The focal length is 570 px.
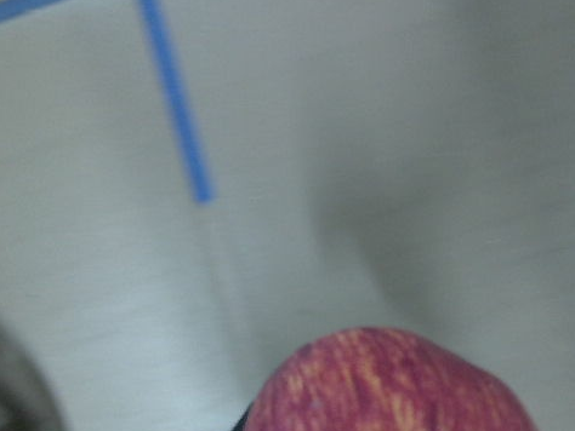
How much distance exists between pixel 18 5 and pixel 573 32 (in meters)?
0.266

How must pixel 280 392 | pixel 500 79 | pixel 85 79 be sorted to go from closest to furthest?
pixel 280 392, pixel 500 79, pixel 85 79

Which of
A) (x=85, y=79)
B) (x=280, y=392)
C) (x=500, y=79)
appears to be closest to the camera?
(x=280, y=392)

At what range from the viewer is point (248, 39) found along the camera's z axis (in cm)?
27.7

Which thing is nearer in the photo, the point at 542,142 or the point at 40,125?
the point at 542,142

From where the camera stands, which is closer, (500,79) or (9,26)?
(500,79)

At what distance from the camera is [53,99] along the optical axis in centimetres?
29.2

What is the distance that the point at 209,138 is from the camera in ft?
0.936

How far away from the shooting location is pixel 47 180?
298mm

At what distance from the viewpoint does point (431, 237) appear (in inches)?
10.96

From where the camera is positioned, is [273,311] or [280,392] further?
[273,311]

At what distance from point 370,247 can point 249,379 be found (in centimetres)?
9.6

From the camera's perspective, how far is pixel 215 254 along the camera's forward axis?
29.3 centimetres

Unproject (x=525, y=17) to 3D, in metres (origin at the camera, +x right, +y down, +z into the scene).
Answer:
(0.111, -0.093, 0.263)

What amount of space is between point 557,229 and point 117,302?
228mm

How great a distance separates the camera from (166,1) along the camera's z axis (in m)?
0.280

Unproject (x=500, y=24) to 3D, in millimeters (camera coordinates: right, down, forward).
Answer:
(100, -89, 265)

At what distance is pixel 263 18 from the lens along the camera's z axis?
0.275m

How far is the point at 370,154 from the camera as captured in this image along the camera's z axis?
277mm

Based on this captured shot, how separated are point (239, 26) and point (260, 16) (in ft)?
0.036

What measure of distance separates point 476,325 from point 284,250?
10.5 cm

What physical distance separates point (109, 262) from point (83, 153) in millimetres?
57

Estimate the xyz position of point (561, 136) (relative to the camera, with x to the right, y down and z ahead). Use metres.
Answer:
(0.131, -0.038, 0.267)
